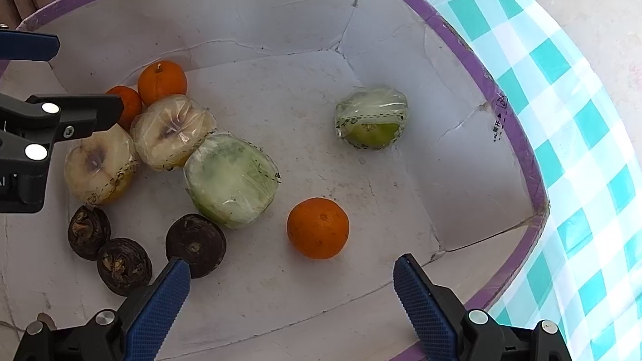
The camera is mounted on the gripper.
Which way would a fan aimed from the cut pale fruit at (100,168) at the small round orange fruit at (316,227) push the air, right or left as seen by the camera?
Answer:
right
If a waterline drawn on the image rose steadily from its bottom edge, which of the cut pale fruit at (100,168) or the small round orange fruit at (316,227) would it reach first?
Answer:
the small round orange fruit
Suppose someone at the camera is told the cut pale fruit at (100,168) is rightward of the small round orange fruit at (316,227). Were they told the truth?
Answer:
no
